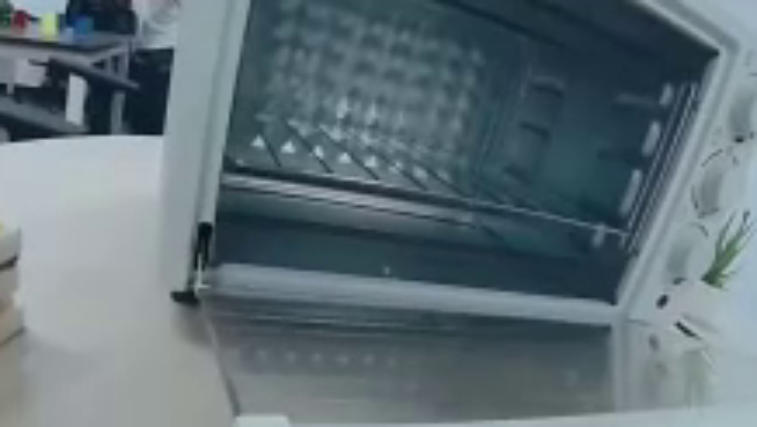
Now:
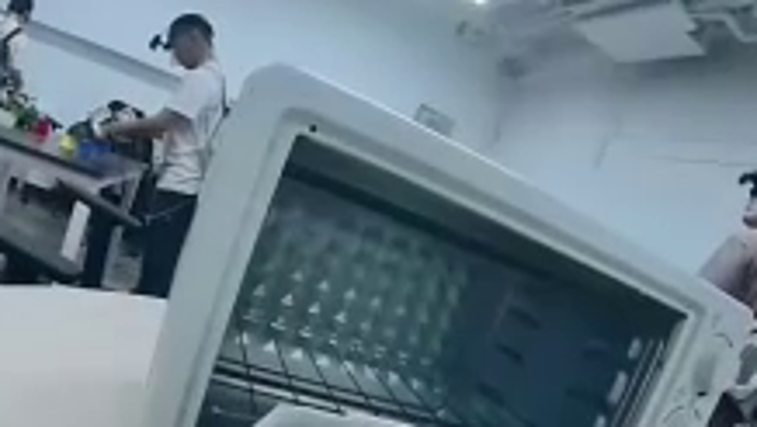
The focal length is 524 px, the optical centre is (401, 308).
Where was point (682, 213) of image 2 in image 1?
hidden
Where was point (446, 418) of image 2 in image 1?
[472, 199]
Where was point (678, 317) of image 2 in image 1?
[711, 55]
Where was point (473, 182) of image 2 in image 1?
out of view
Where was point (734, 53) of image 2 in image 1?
out of view
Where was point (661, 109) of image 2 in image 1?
out of view
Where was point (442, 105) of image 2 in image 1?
out of view
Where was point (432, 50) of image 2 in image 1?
out of view
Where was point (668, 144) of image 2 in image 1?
out of view
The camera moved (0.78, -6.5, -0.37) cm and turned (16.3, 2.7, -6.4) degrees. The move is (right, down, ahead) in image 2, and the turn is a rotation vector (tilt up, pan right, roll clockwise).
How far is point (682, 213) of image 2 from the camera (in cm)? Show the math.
Same point in image 1: hidden, so can't triangulate
Estimated depth ≈ 304.0 cm
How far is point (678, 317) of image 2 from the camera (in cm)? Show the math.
Same point in image 1: (711, 55)
Lens distortion: too large to triangulate
Estimated depth ≈ 37.4 cm
